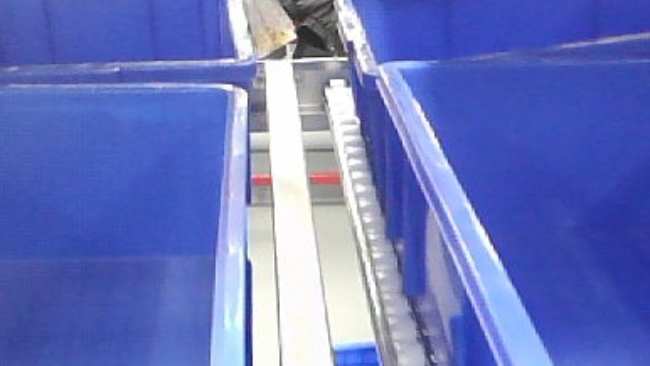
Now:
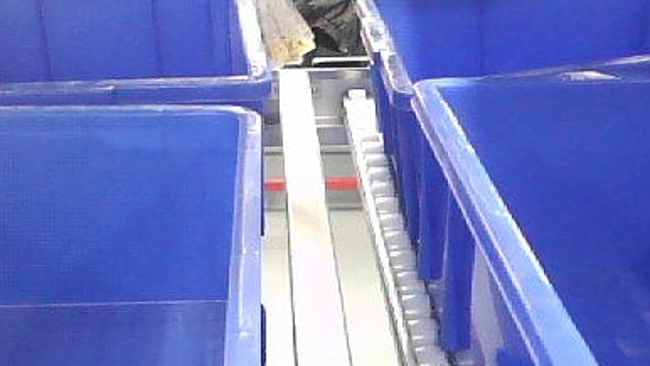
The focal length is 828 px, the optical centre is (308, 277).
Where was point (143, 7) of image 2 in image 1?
[140, 2]
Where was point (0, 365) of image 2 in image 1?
[22, 308]
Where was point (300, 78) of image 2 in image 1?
[285, 69]
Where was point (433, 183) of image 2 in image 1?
[395, 152]
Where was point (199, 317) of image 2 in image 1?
[193, 270]
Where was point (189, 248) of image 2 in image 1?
[185, 210]
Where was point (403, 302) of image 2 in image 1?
[373, 260]
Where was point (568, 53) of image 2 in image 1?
[527, 43]
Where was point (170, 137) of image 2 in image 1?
[168, 111]
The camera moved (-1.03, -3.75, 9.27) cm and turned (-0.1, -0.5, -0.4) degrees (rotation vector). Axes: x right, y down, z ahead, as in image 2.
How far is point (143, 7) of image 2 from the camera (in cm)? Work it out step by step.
In image 1: (140, 2)
Lens distortion: small
With the camera's turn undone = (140, 2) rotated by (0.1, 0.5, 0.4) degrees = (149, 0)
Disparity in y = 0 − 7 = -7 px, too small to triangulate
Estimated depth ≈ 95.6 cm
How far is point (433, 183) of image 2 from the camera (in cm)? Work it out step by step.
In image 1: (395, 152)
Lens distortion: small
With the camera's turn undone = (395, 152) rotated by (0.1, 0.5, 0.4) degrees = (403, 151)
Disparity in y = 151 − 183 = -32 px
Pixels from centre = 151 − 277 = -126 px
Depth = (focal length × move down − pixels from centre × move ahead) ÷ disparity = (828 × (-3.75) − (-126) × 9.27) ÷ (-32) = (-3105 − (-1168.02)) ÷ (-32) = -1936.98 ÷ (-32) = 60.5 cm
